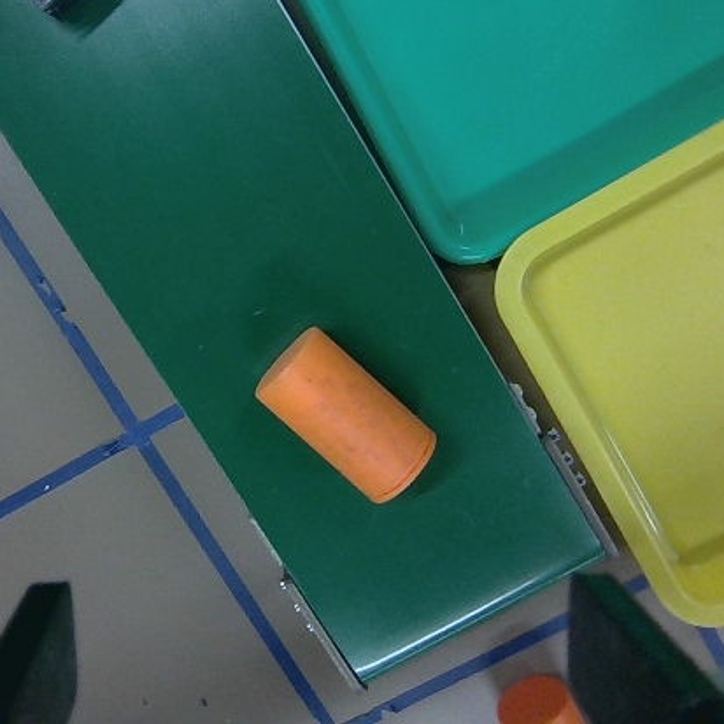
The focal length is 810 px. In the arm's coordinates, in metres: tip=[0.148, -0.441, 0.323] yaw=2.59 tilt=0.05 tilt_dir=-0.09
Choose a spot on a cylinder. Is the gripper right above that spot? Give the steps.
Cylinder: pixel (316, 390)
Where the gripper would land: (304, 367)
Gap right in the picture ~ 0.006 m
Gap up in the picture ~ -0.012 m
Picture right, in the arm's axes = (cos(yaw), sin(yaw)) = (cos(2.59), sin(2.59)) = (-0.852, 0.524)
Picture up, in the arm's axes = (-sin(yaw), cos(yaw)) = (-0.524, -0.852)
Move = gap right * picture right + gap up * picture up = 0.006 * (-0.852, 0.524) + (-0.012) * (-0.524, -0.852) = (0.001, 0.013) m
Goal = tip + move = (0.148, -0.441) + (0.001, 0.013) = (0.149, -0.428) m
Distance to move = sqrt(0.001**2 + 0.013**2) = 0.013 m
Lined up (within 0.02 m)? 0.013 < 0.02, so yes
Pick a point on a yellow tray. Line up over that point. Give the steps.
Yellow tray: pixel (656, 304)
Where the gripper would land: (304, 367)
Gap right in the picture ~ 0.206 m
Gap up in the picture ~ 0.019 m
Picture right, in the arm's axes = (cos(yaw), sin(yaw)) = (cos(2.59), sin(2.59)) = (-0.852, 0.524)
Picture up, in the arm's axes = (-sin(yaw), cos(yaw)) = (-0.524, -0.852)
Move = gap right * picture right + gap up * picture up = 0.206 * (-0.852, 0.524) + 0.019 * (-0.524, -0.852) = (-0.185, 0.092) m
Goal = tip + move = (0.148, -0.441) + (-0.185, 0.092) = (-0.037, -0.349) m
Distance to move = sqrt((-0.185)**2 + 0.092**2) = 0.207 m
Lined up before the move (within 0.02 m)? 0.207 >= 0.02, so no
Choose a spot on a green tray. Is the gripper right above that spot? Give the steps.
Green tray: pixel (172, 118)
Where the gripper would land: (304, 367)
Gap right in the picture ~ -0.064 m
Gap up in the picture ~ 0.121 m
Picture right, in the arm's axes = (cos(yaw), sin(yaw)) = (cos(2.59), sin(2.59)) = (-0.852, 0.524)
Picture up, in the arm's axes = (-sin(yaw), cos(yaw)) = (-0.524, -0.852)
Move = gap right * picture right + gap up * picture up = -0.064 * (-0.852, 0.524) + 0.121 * (-0.524, -0.852) = (-0.009, -0.137) m
Goal = tip + move = (0.148, -0.441) + (-0.009, -0.137) = (0.139, -0.578) m
Distance to move = sqrt((-0.009)**2 + (-0.137)**2) = 0.137 m
Lined up (within 0.02 m)? 0.137 >= 0.02, so no
